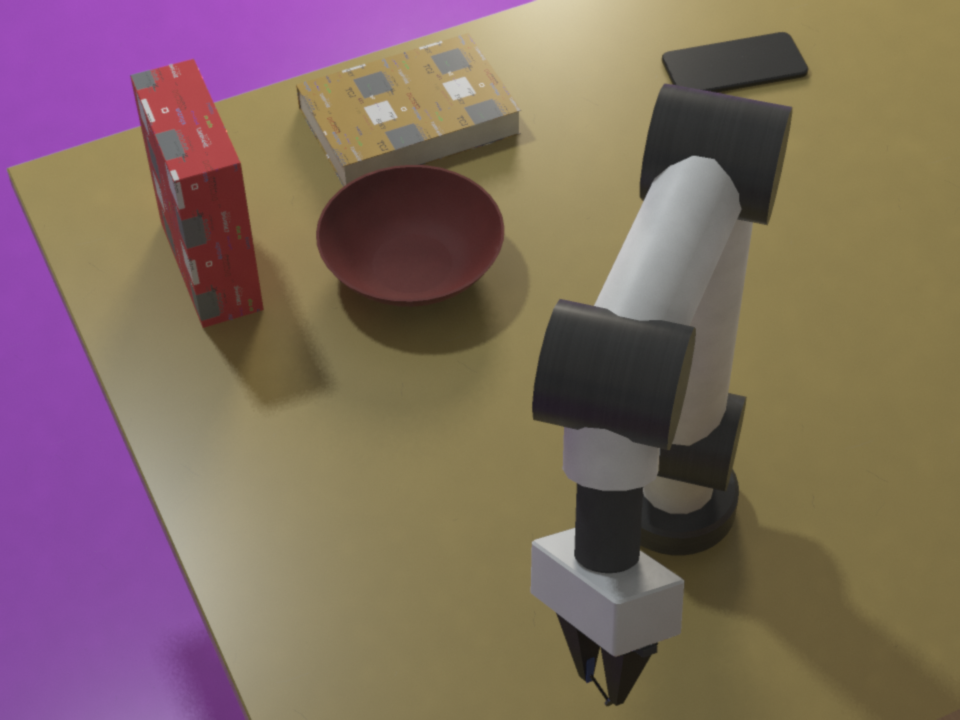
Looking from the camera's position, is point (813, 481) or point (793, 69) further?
point (793, 69)

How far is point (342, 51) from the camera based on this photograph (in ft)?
9.923

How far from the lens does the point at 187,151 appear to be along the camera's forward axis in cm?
163.7

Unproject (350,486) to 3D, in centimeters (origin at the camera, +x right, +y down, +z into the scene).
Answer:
(-11.8, 11.5, 164.3)

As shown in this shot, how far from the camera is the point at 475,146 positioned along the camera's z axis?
75.84 inches

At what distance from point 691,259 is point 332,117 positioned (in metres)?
0.791

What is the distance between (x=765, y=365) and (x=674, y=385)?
60.5cm

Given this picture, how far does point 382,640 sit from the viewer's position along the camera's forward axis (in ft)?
5.050

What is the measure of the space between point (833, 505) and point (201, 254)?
62.8 cm

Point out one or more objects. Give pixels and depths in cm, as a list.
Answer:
- book (408, 108): 191.7 cm
- phone (736, 63): 199.7 cm

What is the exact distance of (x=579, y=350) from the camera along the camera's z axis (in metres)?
1.158

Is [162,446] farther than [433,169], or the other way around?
[433,169]

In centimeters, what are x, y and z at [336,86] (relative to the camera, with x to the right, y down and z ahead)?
(-15.5, -29.5, 194.0)

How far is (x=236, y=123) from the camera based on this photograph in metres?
1.955

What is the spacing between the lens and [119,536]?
240.1 cm

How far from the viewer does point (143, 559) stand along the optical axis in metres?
2.377

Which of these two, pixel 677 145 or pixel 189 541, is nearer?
pixel 677 145

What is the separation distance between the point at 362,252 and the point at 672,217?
25.95 inches
